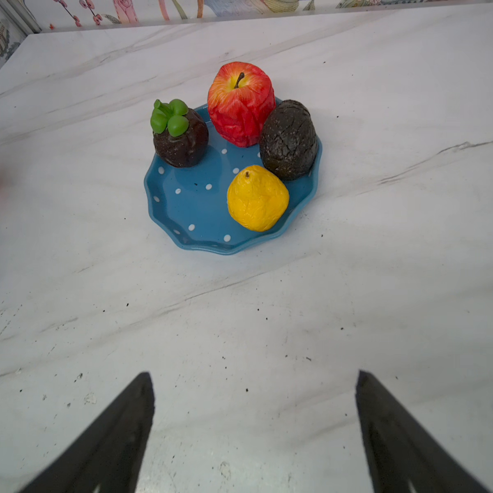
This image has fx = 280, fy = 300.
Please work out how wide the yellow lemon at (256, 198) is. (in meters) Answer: Roughly 0.05 meters
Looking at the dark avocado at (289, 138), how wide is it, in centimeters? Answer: Roughly 5 centimeters
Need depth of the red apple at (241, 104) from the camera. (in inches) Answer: Roughly 11 inches
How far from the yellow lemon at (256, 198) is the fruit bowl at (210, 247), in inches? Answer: Roughly 3 inches
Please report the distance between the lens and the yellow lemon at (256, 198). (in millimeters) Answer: Roughly 237 millimeters
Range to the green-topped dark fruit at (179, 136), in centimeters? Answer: Roughly 29 centimeters
